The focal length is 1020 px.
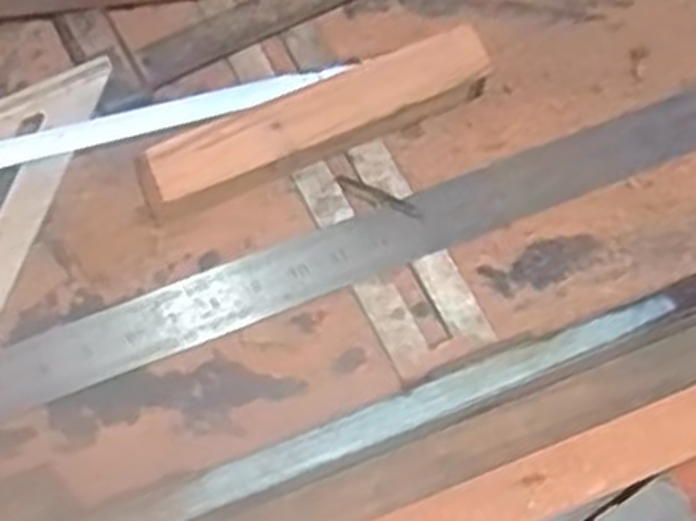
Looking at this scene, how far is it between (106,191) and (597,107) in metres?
0.30

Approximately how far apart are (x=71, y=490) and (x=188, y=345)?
0.10m

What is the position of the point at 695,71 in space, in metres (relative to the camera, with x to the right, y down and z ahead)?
(0.211, -0.114, 0.670)

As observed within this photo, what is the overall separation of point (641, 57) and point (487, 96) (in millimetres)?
100

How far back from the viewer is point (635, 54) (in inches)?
26.50

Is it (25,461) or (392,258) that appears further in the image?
(392,258)

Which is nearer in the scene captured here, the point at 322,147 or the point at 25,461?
the point at 25,461

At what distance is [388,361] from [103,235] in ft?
0.60

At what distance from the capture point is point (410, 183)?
24.54 inches

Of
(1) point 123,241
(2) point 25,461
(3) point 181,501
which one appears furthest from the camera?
(1) point 123,241

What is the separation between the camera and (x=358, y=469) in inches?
20.58

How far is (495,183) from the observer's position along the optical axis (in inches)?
24.43

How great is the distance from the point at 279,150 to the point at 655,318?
0.22 metres

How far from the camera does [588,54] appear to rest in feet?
2.21

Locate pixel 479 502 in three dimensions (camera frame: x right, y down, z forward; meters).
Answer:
(0.064, 0.119, 0.497)

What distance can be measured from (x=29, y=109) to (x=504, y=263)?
291mm

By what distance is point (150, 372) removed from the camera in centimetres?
55.0

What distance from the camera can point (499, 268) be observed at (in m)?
0.60

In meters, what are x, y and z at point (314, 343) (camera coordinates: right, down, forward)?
(-0.019, 0.047, 0.572)

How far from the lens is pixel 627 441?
518 millimetres

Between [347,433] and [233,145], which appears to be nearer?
[347,433]

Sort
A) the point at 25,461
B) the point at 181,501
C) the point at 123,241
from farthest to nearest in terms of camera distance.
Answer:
1. the point at 123,241
2. the point at 25,461
3. the point at 181,501

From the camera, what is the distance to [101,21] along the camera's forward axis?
643 mm
